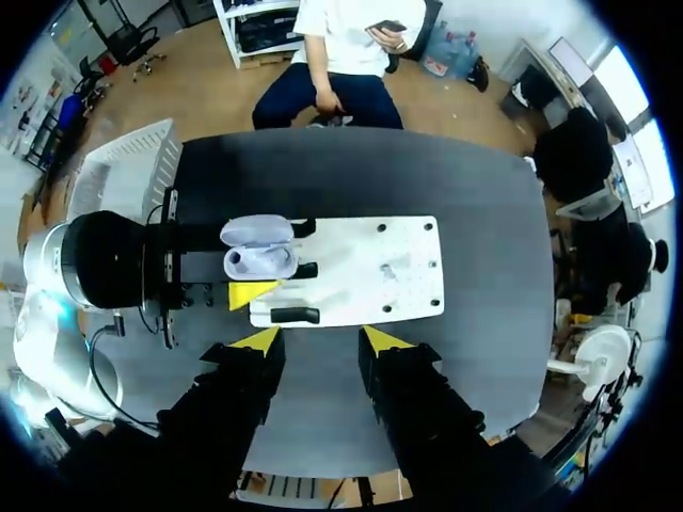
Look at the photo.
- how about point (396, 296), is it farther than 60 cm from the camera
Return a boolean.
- false
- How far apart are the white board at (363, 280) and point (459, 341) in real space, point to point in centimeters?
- about 20.8 cm
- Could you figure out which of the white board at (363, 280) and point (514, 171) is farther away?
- point (514, 171)
